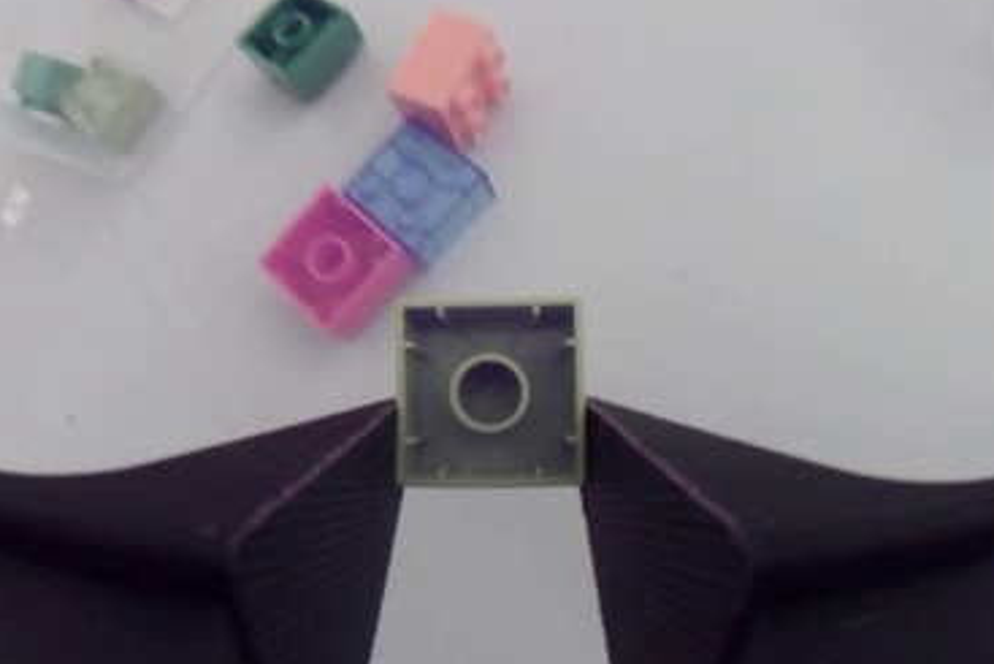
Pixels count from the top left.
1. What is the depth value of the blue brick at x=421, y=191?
173 mm or so.
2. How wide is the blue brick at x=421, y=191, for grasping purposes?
Maybe 35 mm.
